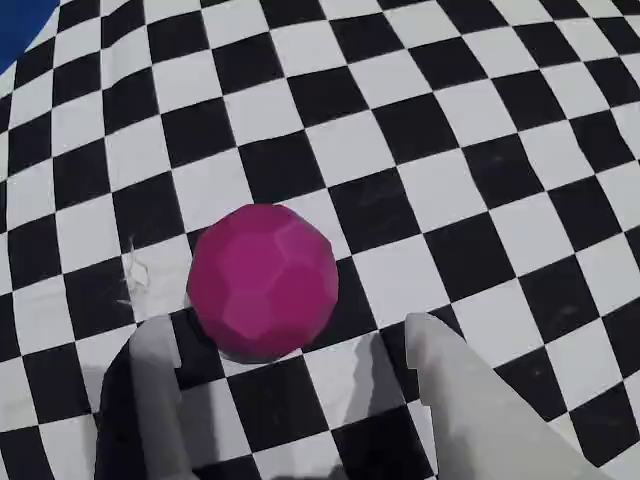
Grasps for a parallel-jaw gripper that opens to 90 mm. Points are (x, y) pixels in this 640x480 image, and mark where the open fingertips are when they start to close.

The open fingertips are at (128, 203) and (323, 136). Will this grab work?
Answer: No

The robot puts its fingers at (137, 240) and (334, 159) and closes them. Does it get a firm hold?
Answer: No

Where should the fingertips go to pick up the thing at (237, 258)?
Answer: [[163, 333], [377, 253]]

